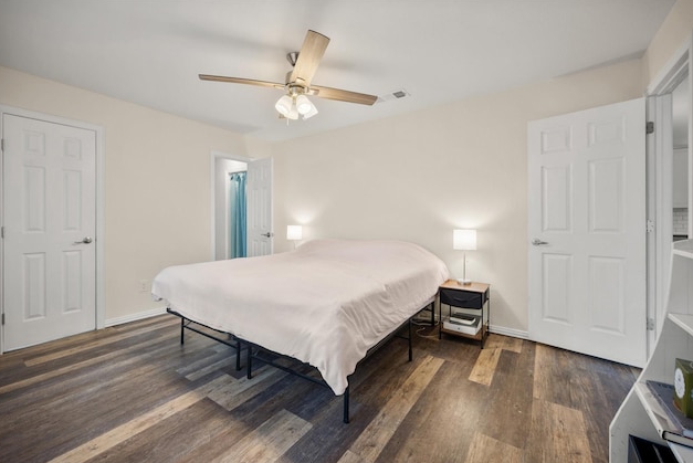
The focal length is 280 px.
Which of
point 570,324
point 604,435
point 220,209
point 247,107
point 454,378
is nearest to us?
point 604,435

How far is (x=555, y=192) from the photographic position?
262 centimetres

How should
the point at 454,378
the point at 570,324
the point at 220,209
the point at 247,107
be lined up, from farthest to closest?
the point at 220,209 → the point at 247,107 → the point at 570,324 → the point at 454,378

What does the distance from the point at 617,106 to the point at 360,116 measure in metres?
2.49

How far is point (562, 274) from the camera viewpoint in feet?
8.52

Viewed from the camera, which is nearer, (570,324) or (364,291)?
(364,291)

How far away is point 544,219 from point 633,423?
1877 mm

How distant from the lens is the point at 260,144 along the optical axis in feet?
15.7

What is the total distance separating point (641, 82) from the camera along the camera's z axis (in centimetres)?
237

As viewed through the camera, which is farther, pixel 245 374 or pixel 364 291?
pixel 245 374

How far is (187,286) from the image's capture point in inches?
91.9

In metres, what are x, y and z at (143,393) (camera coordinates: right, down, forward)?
(-1.40, 1.12, 1.95)

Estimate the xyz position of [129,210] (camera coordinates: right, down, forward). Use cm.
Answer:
(-258, -25, 338)

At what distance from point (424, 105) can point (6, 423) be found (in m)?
4.25

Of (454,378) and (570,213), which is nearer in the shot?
(454,378)

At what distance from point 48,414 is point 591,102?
4707mm

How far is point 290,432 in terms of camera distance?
160cm

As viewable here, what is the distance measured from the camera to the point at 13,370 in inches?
88.4

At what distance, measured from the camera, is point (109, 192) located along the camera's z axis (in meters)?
3.22

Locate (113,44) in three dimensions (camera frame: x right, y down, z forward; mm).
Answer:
(-1816, -1454, 2211)

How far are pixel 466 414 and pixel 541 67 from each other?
2864 millimetres

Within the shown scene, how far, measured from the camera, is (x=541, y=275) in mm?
2698

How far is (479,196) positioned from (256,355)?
8.92ft
